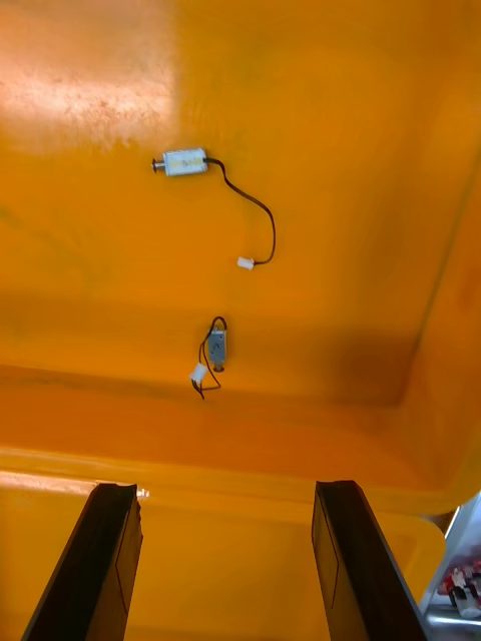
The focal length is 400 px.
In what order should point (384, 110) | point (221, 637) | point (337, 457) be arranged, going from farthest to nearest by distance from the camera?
1. point (221, 637)
2. point (337, 457)
3. point (384, 110)

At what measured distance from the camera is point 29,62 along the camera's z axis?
188 mm

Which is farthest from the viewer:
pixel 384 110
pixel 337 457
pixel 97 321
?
pixel 97 321

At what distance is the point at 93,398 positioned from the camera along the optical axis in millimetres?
243

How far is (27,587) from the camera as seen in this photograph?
0.344 m

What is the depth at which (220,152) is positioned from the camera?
0.202 meters

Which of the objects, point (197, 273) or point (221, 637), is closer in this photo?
point (197, 273)

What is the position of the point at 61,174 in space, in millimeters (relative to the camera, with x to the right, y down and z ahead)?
(-90, -72, 208)

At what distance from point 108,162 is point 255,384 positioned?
0.512 ft

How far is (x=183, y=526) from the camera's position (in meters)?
0.308

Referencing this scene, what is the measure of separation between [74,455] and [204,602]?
9.44 inches

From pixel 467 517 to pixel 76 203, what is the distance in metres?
0.347

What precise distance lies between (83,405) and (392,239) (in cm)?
20.2

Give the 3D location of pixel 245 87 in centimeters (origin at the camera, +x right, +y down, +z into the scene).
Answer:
(0.7, -10.8, 19.0)

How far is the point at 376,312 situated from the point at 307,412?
2.99 inches

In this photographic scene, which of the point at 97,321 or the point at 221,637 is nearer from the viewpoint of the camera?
the point at 97,321

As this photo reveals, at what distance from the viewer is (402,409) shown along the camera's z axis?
253 millimetres

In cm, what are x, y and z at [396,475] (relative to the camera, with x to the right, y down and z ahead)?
(8.9, 8.8, 21.0)

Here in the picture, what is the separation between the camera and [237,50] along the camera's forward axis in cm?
18.4

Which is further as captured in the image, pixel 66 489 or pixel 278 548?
pixel 278 548

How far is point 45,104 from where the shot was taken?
7.67 inches

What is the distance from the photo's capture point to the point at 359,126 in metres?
0.195

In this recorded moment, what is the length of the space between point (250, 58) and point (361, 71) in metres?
0.053
